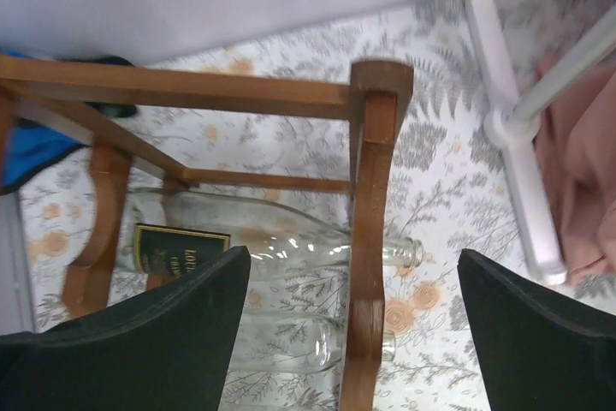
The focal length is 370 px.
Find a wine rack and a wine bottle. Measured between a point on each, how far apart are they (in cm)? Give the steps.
Wine rack: pixel (43, 87), depth ≈ 18.1 cm
Wine bottle: pixel (290, 342), depth ≈ 40.1 cm
Difference in the image plane ≈ 22.1 cm
Depth difference = 40.1 - 18.1 = 22.0 cm
Distance = sqrt(difference in the image plane^2 + depth difference^2) = sqrt(22.1^2 + 22.0^2) = 31.2 cm
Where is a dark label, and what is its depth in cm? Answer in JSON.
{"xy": [171, 250], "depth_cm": 30.6}
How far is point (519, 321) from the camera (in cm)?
9.4
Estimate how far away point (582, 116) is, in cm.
37.4
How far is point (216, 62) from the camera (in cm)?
45.0
